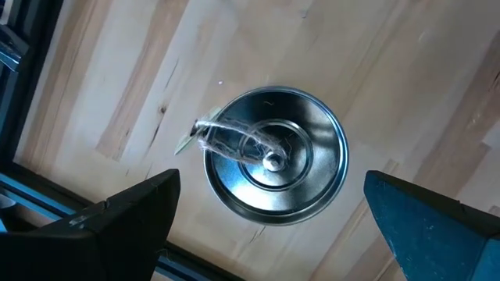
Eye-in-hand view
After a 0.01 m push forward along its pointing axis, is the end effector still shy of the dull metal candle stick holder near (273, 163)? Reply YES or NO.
YES.
